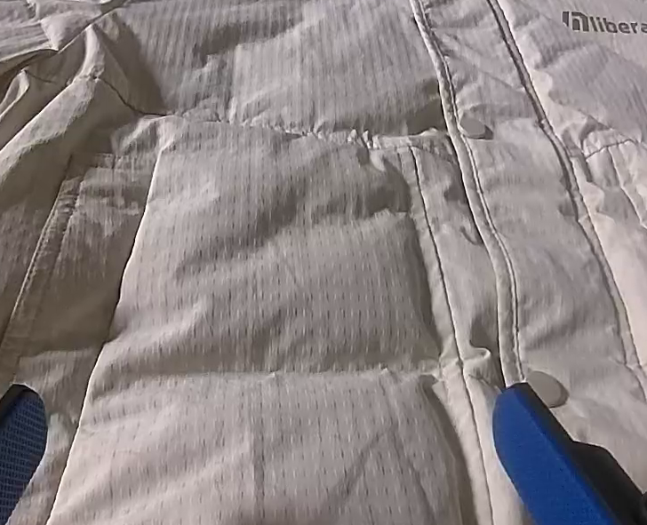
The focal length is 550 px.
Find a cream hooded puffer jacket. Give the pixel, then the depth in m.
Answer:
[291, 226], 0.197 m

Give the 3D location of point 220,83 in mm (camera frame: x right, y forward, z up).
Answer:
(-50, 254, 88)

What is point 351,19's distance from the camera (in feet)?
0.944

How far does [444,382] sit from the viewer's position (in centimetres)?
17.2

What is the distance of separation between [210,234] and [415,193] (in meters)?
0.087

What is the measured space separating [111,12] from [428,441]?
0.845ft

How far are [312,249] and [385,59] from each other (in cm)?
13.3

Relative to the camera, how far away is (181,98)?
24.6 cm

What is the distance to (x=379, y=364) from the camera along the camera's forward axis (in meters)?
0.173

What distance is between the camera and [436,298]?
193 mm

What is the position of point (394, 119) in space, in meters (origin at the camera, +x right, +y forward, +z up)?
(0.034, 0.249, 0.067)

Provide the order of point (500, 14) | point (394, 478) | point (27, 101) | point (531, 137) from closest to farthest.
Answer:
point (394, 478), point (27, 101), point (531, 137), point (500, 14)

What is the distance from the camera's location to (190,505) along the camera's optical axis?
13.7 cm

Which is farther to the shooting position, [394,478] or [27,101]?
[27,101]

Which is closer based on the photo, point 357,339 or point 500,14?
point 357,339

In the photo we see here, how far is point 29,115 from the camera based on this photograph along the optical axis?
0.681ft

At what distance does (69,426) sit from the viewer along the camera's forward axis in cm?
14.8

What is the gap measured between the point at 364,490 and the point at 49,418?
9.7cm
